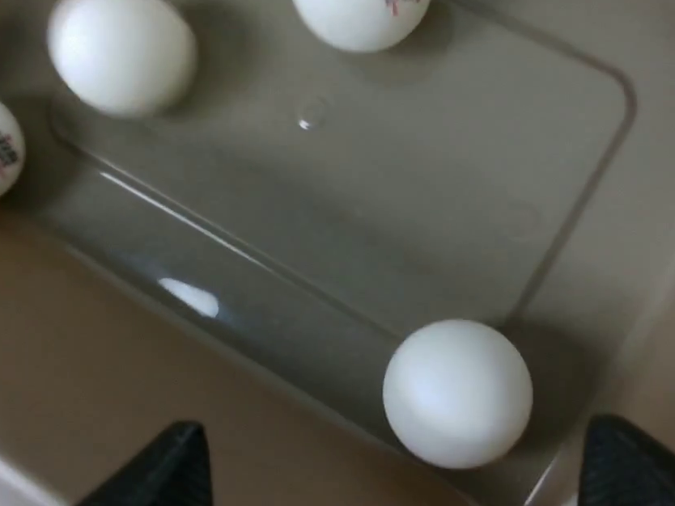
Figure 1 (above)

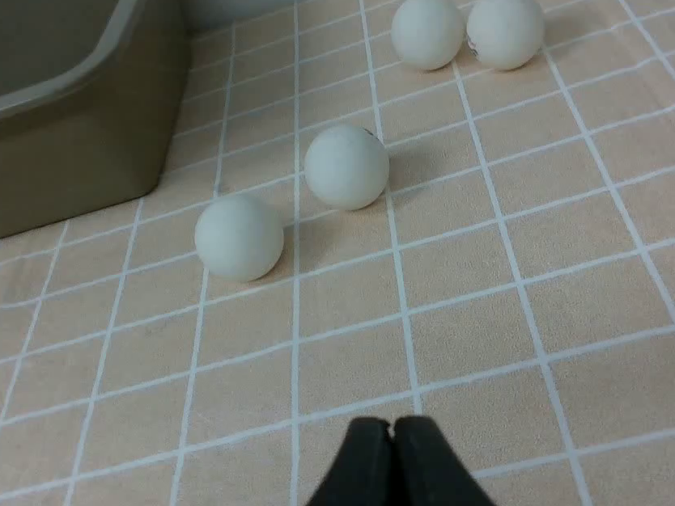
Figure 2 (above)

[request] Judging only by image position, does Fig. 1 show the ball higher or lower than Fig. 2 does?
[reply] lower
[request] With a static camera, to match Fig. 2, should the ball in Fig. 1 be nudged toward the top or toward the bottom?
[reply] toward the top
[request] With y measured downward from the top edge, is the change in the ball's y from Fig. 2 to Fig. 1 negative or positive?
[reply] positive
